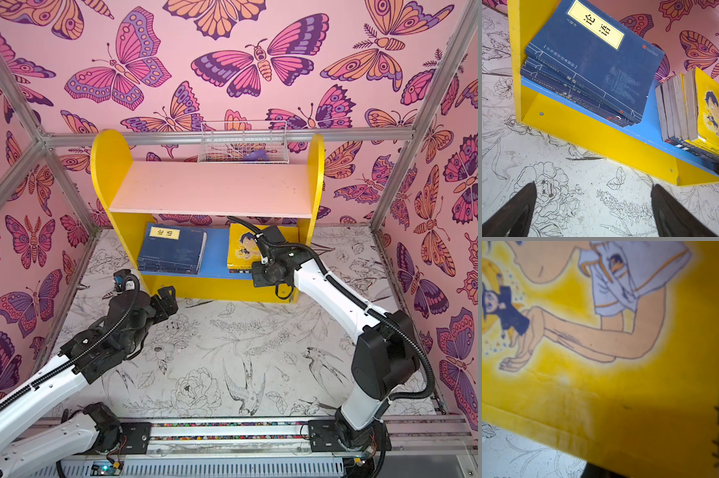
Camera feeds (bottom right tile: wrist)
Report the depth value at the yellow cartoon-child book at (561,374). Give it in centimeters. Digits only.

7.2

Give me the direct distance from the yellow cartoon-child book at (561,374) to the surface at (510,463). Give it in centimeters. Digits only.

33.3

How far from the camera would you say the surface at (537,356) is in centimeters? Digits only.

7.5

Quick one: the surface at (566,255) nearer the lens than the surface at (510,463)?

yes

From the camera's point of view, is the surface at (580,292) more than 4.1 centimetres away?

yes

